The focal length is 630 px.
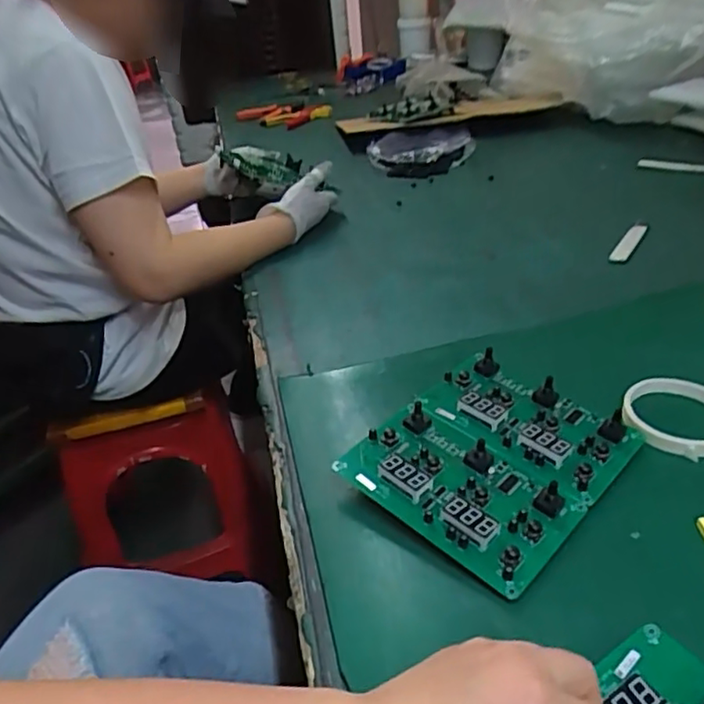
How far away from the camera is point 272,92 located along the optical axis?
90.25 inches

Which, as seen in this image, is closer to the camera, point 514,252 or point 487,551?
point 487,551

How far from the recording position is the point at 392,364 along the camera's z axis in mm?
660

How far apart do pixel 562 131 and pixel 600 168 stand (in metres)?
0.237

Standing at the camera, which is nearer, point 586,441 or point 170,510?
point 586,441

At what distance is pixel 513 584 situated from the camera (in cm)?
41.1

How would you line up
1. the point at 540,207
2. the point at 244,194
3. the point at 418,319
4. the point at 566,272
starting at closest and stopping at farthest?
the point at 418,319 → the point at 566,272 → the point at 540,207 → the point at 244,194

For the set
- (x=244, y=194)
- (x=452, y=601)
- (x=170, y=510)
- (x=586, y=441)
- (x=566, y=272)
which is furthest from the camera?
(x=170, y=510)

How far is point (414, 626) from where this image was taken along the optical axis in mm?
405

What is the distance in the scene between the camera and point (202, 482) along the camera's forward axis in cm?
135.0

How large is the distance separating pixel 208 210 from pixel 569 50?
0.891 metres

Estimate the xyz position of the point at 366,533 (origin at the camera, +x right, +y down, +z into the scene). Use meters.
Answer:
(0.011, 0.135, 0.466)

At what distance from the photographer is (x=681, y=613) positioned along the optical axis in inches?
15.83

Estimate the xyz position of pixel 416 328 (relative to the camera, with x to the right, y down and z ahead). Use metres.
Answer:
(0.077, -0.027, 0.745)

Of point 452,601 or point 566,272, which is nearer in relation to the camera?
point 452,601

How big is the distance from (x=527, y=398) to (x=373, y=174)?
77.8cm

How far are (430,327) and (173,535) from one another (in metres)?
0.885

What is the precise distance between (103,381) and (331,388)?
0.456 m

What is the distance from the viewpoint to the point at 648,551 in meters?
0.438

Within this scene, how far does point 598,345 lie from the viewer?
67.4 cm

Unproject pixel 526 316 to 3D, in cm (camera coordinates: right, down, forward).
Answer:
(22.6, -4.6, 81.3)

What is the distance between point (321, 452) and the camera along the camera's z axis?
0.555 m

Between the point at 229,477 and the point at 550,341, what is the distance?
2.193ft
